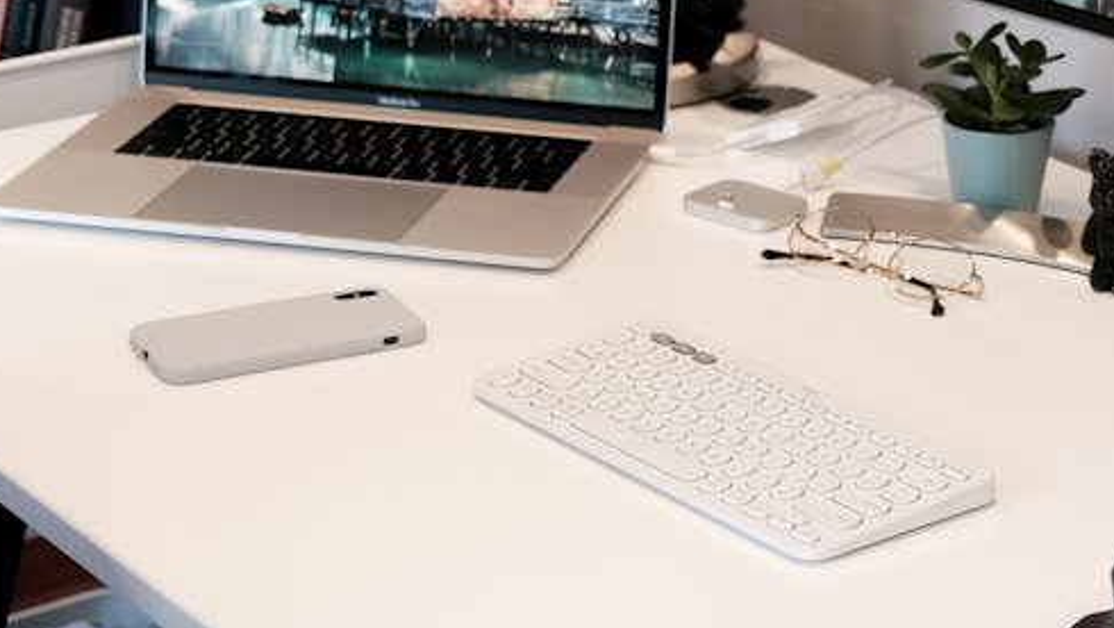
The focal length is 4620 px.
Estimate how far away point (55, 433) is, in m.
2.44
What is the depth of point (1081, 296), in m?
2.68
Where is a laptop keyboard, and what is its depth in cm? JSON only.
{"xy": [360, 149], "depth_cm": 283.5}
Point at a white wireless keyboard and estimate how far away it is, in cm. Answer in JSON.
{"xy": [735, 442], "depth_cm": 242.1}
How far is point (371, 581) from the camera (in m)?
2.29
